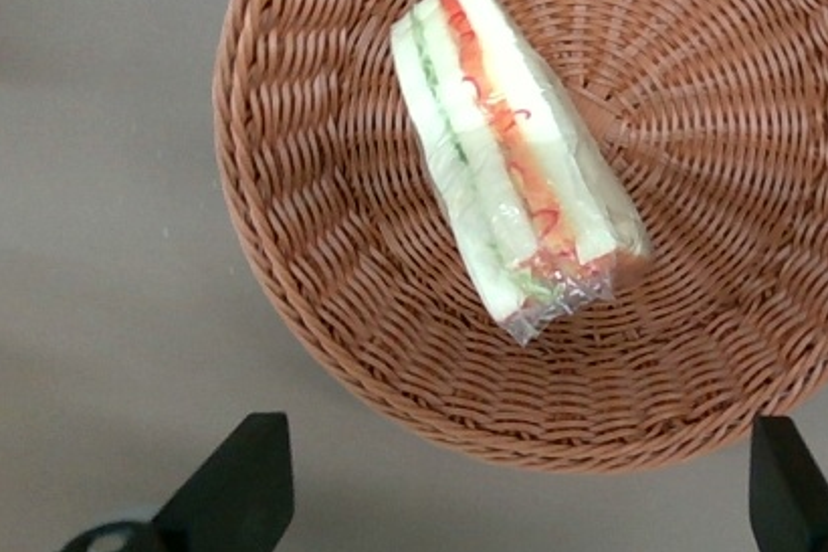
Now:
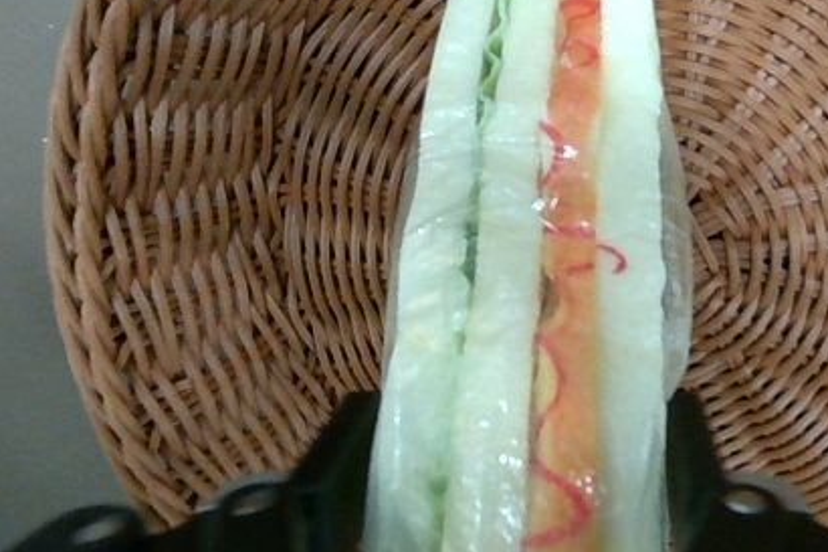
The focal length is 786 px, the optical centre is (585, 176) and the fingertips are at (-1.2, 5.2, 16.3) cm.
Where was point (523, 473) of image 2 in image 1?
[525, 218]
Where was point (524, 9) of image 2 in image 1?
[430, 34]
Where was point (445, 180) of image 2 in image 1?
[433, 129]
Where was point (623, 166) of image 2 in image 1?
[509, 74]
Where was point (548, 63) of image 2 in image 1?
[453, 50]
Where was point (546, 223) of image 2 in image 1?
[487, 119]
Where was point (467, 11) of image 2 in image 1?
[404, 52]
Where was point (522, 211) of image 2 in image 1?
[473, 120]
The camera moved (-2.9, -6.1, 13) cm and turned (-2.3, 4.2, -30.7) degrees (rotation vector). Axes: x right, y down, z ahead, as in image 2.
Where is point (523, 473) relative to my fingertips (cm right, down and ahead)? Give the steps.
Match in image 1: (525, 218)
Lens distortion: small
With the camera's turn undone = (525, 218) rotated by (2.3, -4.2, 30.7) degrees = (464, 136)
Disparity in y = 136 - 473 = -337 px
Pixels from centre = 136 - 176 = -40 px
Depth = (focal length · move down - pixels from centre · move ahead) / disparity = (786 · (-6.1) - (-40) · 13) / (-337) = (-4794.6 - (-520)) / (-337) = -4274.6 / (-337) = 12.7 cm
Right of the camera = (x - centre x) · depth / focal length = (523 - 585) · 12.7 / 786 = -1.0 cm
Down from the camera = (y - centre y) · depth / focal length = (473 - 176) · 12.7 / 786 = 4.8 cm
From the fingertips = (right, down, depth) - fingertips = (-1.0, 4.8, 12.7) - (-1.2, 5.2, 16.3) = (0.2, -0.4, -3.6) cm
Between the fingers? maybe
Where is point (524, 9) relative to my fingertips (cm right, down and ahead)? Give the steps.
Match in image 1: (430, 34)
Lens distortion: small
With the camera's turn undone = (430, 34) rotated by (2.3, -4.2, 30.7) degrees = (476, -76)
Disparity in y = -76 - 9 = -85 px
Pixels from centre = -76 - 176 = -252 px
Depth = (focal length · move down - pixels from centre · move ahead) / disparity = (786 · (-6.1) - (-252) · 13) / (-85) = (-4794.6 - (-3276)) / (-85) = -1518.6 / (-85) = 17.9 cm
Right of the camera = (x - centre x) · depth / focal length = (524 - 585) · 17.9 / 786 = -1.4 cm
Down from the camera = (y - centre y) · depth / focal length = (9 - 176) · 17.9 / 786 = -3.8 cm
From the fingertips = (right, down, depth) - fingertips = (-1.4, -3.8, 17.9) - (-1.2, 5.2, 16.3) = (-0.2, -9.0, 1.6) cm
Between the fingers? no
